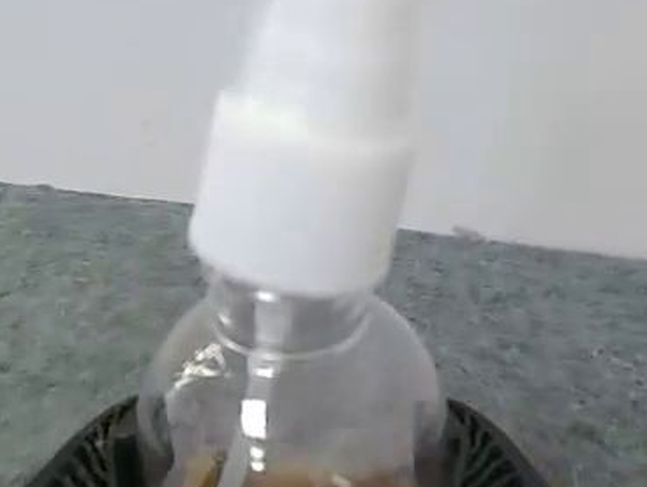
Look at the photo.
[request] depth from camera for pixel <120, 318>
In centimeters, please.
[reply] About 31.1 cm.
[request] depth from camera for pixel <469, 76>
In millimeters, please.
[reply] Estimated at 308 mm.
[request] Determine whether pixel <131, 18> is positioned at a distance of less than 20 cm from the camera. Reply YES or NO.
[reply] NO
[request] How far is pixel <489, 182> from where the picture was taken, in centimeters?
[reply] Roughly 33.6 cm.
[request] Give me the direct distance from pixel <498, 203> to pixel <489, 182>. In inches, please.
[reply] Around 0.5 in.
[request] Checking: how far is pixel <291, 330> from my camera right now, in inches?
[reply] Roughly 4.8 in.
